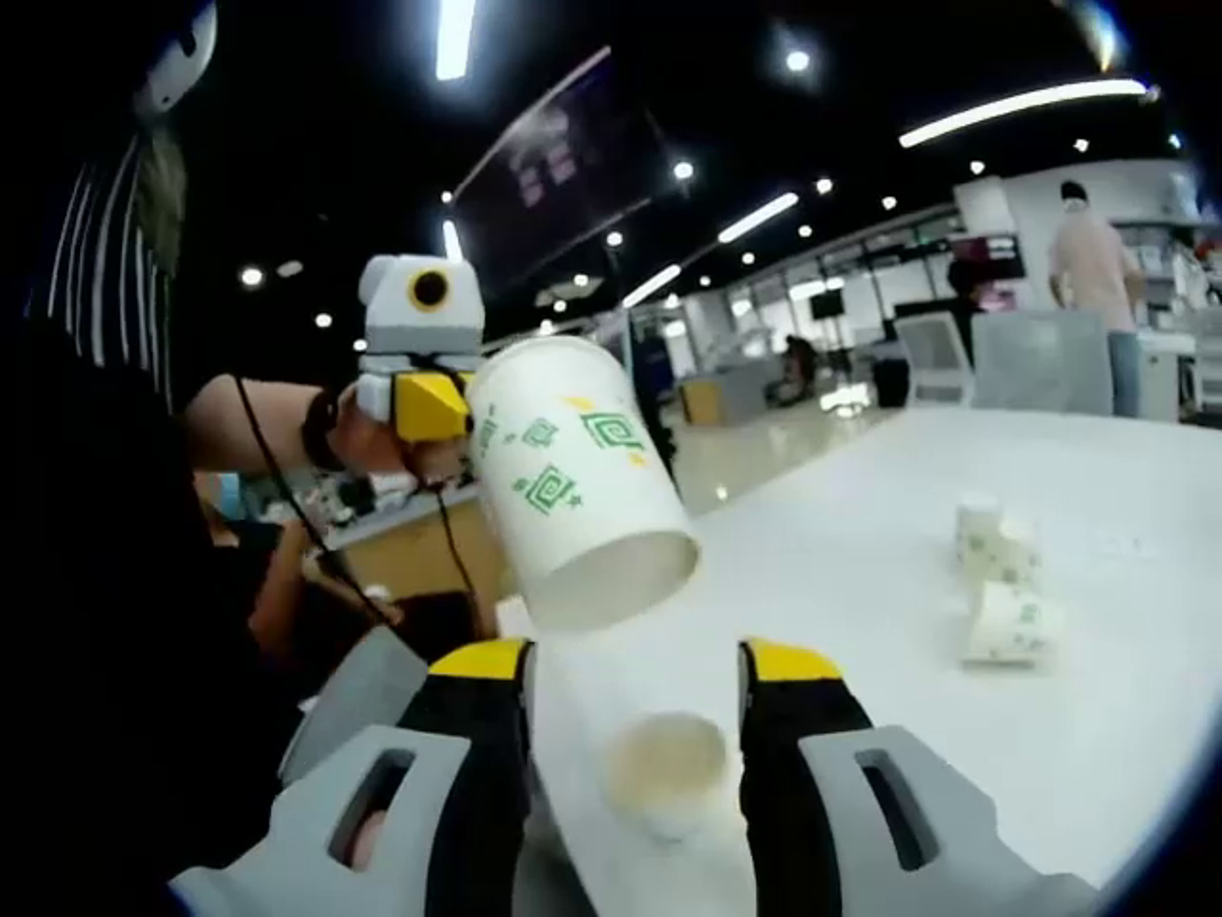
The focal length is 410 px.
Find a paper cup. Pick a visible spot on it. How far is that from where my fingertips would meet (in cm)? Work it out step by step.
Where the fingertips would meet: pixel (664, 631), depth: about 12.8 cm
Paper cup: pixel (583, 505), depth: about 10.6 cm
Forward = object depth - fingertip depth = 10.6 - 12.8 = -2.2 cm
Right of the fingertips: about -2.4 cm
Down from the fingertips: about -4.5 cm
Total distance = sqrt(forward^2 + right^2 + down^2) = sqrt((-2.2)^2 + (-2.4)^2 + (-4.5)^2) = 5.6 cm
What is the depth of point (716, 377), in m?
5.088
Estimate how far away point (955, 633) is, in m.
0.259
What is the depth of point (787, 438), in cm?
400.6
